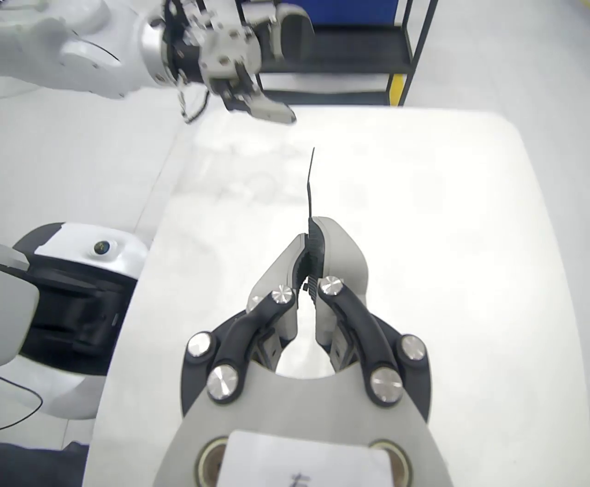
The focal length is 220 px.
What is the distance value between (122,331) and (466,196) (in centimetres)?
52.3

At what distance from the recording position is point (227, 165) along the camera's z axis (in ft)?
1.269

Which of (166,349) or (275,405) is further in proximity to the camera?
(166,349)

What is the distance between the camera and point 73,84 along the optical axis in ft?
0.774

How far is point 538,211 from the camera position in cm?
30.1

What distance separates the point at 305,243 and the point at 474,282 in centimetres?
27.4

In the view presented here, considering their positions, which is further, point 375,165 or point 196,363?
point 375,165

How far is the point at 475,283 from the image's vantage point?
274 millimetres

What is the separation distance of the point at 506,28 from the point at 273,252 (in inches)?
115.65

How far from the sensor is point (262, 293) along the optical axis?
8.8 cm

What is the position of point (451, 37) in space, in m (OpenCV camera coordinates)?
(1.211, -1.588, 1.701)

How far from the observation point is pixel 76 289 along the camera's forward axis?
0.641 metres

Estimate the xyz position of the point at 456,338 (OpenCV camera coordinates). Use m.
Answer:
(0.180, 0.123, 0.252)

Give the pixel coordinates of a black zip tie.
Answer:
[309,200]

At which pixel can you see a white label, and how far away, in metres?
(304, 461), 0.043 metres

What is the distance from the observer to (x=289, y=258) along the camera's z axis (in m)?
0.108

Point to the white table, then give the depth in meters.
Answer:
(438, 230), 0.307 meters

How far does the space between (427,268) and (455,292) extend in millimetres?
42

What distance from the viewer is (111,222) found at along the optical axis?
44.86 inches

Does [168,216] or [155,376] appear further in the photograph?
[168,216]
